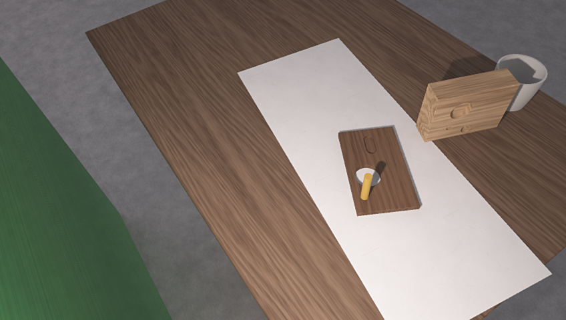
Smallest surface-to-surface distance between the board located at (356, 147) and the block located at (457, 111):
5 centimeters
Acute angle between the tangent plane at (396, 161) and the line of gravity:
90 deg
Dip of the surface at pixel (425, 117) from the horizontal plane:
90 deg
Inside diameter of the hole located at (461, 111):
4 centimeters
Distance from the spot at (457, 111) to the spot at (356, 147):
20 centimeters
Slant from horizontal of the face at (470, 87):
0 deg
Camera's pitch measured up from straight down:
37 deg
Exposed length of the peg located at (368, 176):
6 centimeters
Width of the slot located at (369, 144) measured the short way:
2 centimeters
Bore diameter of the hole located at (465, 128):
2 centimeters
